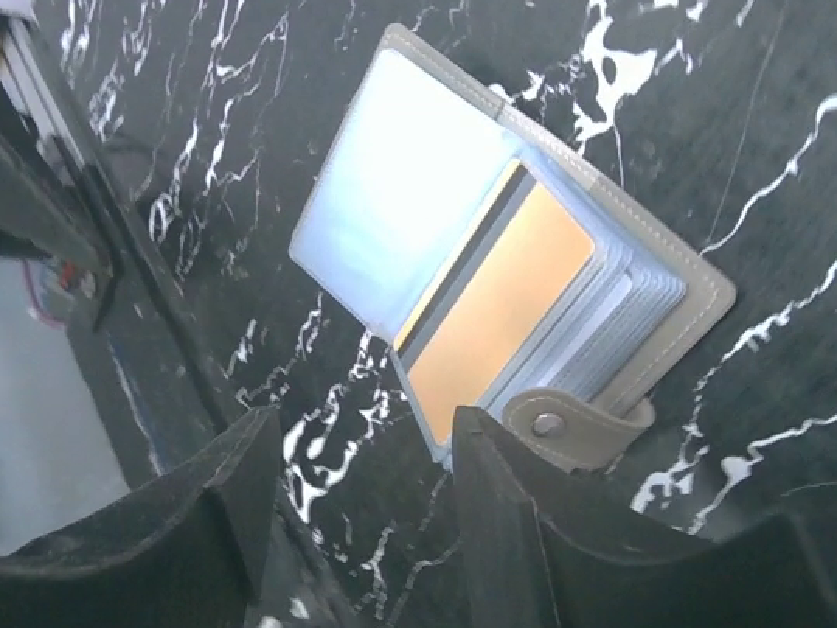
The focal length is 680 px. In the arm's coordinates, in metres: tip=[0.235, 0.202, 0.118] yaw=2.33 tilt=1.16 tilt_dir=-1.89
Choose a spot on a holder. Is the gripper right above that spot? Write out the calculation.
Holder: at (685, 288)
Where the gripper would land: (578, 401)
Offset right in the image ≈ 0.039 m
Offset up in the image ≈ 0.032 m
Image right, in the arm's axes = (cos(yaw), sin(yaw)) = (cos(2.33), sin(2.33)) = (-0.688, 0.725)
Image up, in the arm's axes = (-sin(yaw), cos(yaw)) = (-0.725, -0.688)
Move = offset right × image right + offset up × image up = 0.039 × (-0.688, 0.725) + 0.032 × (-0.725, -0.688) = (-0.050, 0.006) m
Target = tip + move = (0.235, 0.202) + (-0.050, 0.006) = (0.185, 0.208) m
Distance to move = √((-0.050)² + 0.006²) = 0.050 m
Lined up (within 0.02 m)? 0.050 ≥ 0.02, so no
